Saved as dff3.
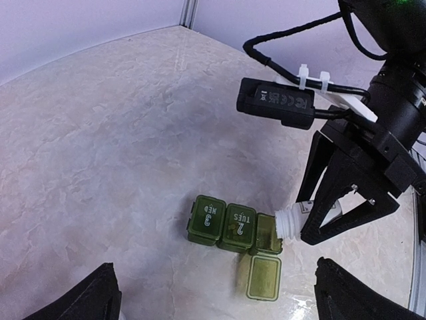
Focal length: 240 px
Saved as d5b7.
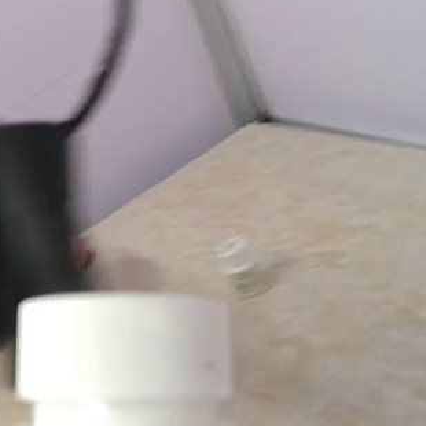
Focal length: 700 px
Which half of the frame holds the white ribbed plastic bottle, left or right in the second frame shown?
left

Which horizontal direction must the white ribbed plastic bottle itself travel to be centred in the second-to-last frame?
left

